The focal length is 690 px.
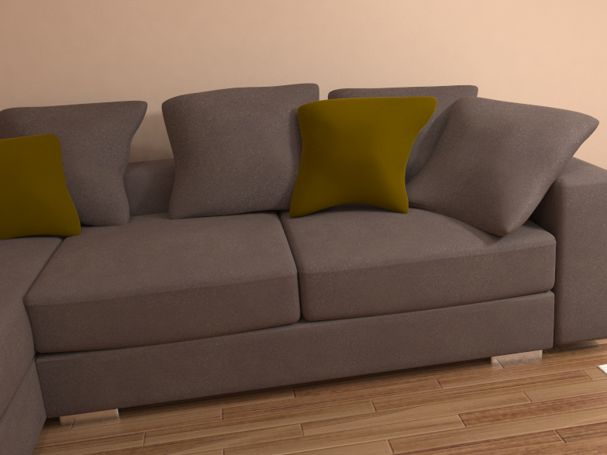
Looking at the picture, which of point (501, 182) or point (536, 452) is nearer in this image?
point (536, 452)

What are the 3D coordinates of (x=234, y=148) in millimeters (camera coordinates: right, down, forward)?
(-317, -364, 3160)

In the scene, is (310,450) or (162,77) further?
(162,77)

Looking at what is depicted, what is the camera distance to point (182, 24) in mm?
3630

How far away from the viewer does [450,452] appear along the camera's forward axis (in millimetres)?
2321

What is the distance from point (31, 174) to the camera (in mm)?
3095

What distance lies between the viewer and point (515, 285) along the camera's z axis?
270 centimetres

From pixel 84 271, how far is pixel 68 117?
1032 mm

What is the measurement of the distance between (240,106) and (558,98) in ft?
6.46

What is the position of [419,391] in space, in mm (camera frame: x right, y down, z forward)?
(450, 640, 2687)

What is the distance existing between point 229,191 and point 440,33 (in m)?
1.58

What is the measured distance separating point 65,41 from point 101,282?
165cm

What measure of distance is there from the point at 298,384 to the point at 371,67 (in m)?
1.88

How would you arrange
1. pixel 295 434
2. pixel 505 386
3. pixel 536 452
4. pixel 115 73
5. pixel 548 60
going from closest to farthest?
pixel 536 452 → pixel 295 434 → pixel 505 386 → pixel 115 73 → pixel 548 60

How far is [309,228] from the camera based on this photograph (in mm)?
2939

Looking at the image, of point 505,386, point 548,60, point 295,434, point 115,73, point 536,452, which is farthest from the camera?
point 548,60

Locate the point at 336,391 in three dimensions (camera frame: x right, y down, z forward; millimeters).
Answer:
(132, 651, 2735)

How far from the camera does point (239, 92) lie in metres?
3.32

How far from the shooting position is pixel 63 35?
3.57 metres

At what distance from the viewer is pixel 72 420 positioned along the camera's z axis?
266cm

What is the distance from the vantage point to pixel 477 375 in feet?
9.08

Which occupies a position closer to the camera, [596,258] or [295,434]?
[295,434]

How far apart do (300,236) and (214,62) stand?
4.43ft
